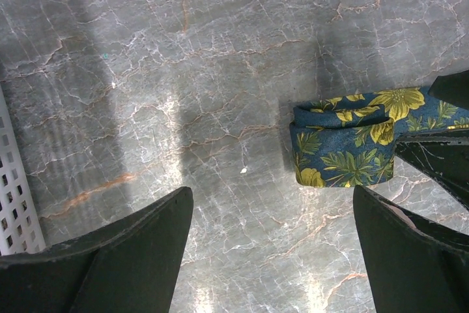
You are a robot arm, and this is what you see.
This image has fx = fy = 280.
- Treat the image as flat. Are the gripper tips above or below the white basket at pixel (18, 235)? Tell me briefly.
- In the image, the gripper tips are above the white basket at pixel (18, 235).
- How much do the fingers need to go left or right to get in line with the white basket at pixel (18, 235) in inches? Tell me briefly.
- It comes to 5.8 in to the left.
